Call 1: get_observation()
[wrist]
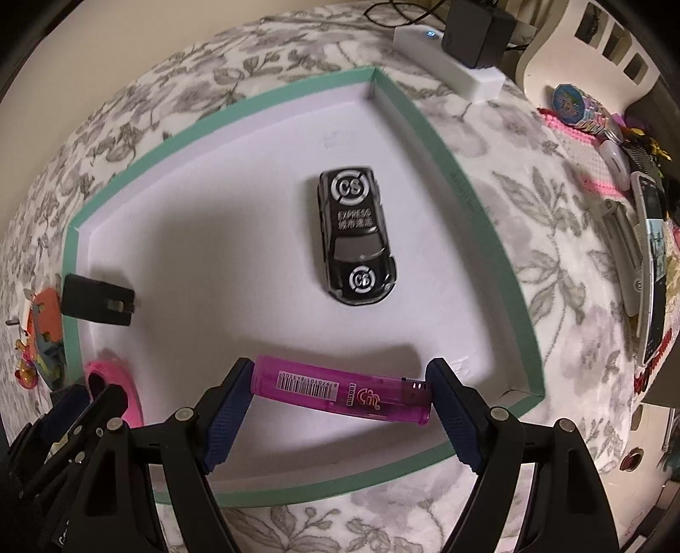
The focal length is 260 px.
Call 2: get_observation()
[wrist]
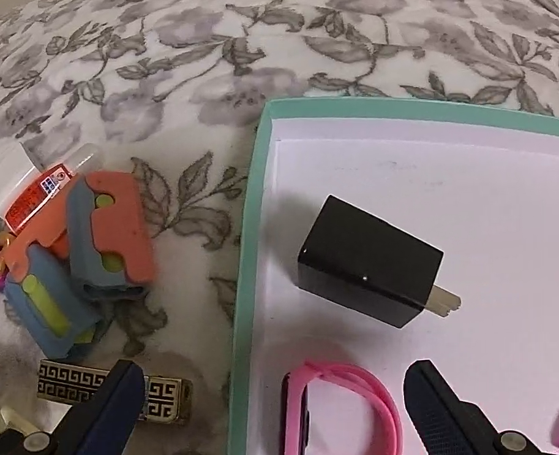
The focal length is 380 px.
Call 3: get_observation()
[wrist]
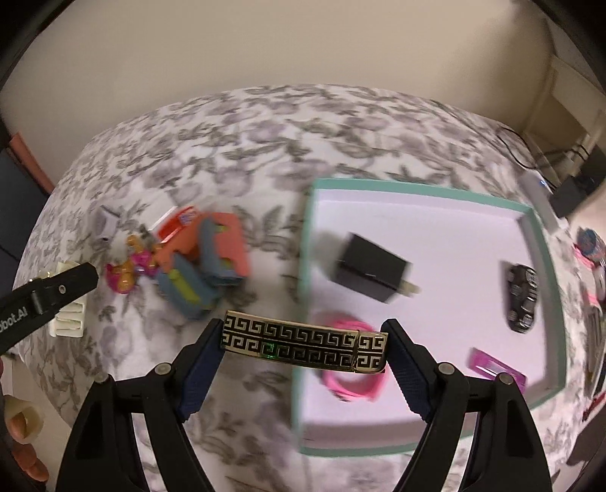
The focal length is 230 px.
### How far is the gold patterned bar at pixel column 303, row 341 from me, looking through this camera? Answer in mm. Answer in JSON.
{"answer_mm": 100}

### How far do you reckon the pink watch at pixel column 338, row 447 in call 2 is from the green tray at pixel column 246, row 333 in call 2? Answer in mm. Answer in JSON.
{"answer_mm": 62}

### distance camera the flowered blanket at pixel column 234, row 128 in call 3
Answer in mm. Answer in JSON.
{"answer_mm": 309}

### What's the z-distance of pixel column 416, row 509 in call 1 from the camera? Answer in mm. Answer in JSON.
{"answer_mm": 109}

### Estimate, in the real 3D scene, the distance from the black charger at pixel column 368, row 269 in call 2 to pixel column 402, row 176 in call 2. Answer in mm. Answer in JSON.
{"answer_mm": 81}

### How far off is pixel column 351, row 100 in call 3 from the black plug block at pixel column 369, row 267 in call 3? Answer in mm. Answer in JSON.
{"answer_mm": 333}

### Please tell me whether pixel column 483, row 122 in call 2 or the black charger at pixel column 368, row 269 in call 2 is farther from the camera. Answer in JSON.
{"answer": "pixel column 483, row 122 in call 2"}

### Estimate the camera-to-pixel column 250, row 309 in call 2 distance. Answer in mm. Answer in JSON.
{"answer_mm": 146}

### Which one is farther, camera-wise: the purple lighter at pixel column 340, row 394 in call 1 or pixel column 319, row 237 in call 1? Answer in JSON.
{"answer": "pixel column 319, row 237 in call 1"}

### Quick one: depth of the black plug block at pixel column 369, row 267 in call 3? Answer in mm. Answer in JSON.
{"answer_mm": 155}

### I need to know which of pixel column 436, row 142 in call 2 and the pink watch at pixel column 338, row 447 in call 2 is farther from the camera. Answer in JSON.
{"answer": "pixel column 436, row 142 in call 2"}

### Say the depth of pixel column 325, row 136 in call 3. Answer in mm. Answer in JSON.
{"answer_mm": 279}

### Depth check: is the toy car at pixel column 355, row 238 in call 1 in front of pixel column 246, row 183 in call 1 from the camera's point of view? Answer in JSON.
{"answer": true}

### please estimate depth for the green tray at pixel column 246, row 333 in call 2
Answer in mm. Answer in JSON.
{"answer_mm": 141}

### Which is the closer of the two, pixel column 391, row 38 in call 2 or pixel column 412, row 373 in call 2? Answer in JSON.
{"answer": "pixel column 412, row 373 in call 2"}

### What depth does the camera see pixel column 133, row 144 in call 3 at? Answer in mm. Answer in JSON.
{"answer_mm": 354}

